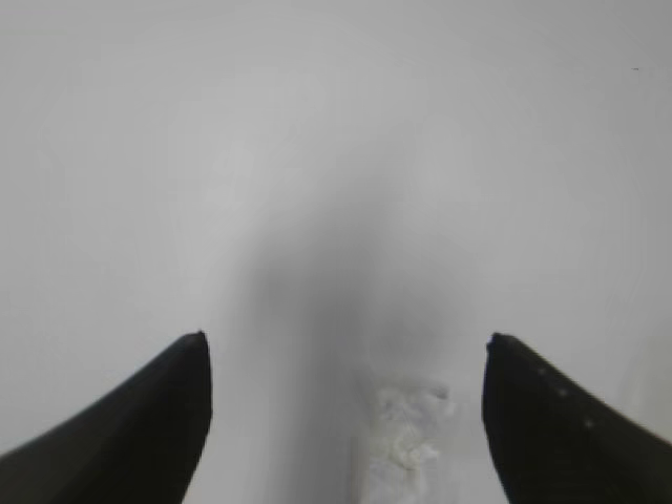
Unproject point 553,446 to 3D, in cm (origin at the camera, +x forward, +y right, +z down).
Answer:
(8.6, 3.5, 3.5)

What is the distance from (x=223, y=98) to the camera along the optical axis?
30.8cm

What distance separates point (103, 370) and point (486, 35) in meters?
0.31

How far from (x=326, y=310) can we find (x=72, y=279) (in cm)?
15.2

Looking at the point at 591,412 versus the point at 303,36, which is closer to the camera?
the point at 591,412

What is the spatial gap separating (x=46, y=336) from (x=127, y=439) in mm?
275

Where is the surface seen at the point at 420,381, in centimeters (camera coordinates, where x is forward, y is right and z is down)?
(32.2, 5.1, 9.0)

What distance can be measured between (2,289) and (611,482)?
0.34m

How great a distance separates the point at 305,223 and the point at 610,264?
192mm

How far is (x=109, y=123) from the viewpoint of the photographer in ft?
1.00

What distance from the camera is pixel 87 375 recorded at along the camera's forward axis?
1.026 feet

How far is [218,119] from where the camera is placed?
0.31 metres

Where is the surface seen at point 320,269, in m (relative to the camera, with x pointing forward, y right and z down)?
(0.316, -0.011, 0.020)

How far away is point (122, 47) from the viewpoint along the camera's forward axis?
11.96 inches

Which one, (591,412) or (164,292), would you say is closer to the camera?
(591,412)

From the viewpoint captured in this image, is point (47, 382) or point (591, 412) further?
point (47, 382)

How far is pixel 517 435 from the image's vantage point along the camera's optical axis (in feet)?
0.33

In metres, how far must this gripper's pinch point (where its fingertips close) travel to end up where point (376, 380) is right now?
0.21

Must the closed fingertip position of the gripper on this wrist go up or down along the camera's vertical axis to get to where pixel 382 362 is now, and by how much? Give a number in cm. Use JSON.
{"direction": "down", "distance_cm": 4.5}

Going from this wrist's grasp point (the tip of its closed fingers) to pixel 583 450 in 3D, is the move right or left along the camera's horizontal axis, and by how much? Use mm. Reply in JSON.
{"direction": "right", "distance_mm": 34}

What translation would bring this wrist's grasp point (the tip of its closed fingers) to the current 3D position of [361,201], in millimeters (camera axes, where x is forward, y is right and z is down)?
(195, 12, -55)

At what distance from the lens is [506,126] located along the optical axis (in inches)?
12.49

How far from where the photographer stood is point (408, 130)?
315 mm

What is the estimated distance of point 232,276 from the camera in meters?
0.31
